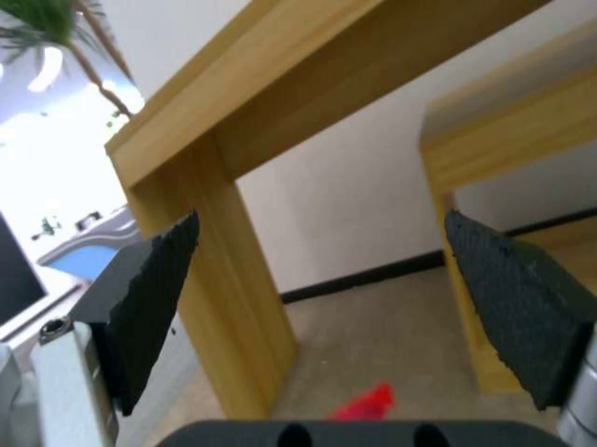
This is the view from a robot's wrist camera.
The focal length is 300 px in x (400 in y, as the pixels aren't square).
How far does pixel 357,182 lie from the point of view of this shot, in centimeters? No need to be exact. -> approximately 117 cm
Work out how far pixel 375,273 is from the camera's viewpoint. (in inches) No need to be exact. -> approximately 49 in
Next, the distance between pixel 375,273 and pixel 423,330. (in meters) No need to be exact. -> approximately 0.34 m
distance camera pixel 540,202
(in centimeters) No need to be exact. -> approximately 94 cm
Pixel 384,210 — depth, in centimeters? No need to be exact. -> approximately 116 cm
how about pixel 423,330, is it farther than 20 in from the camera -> yes
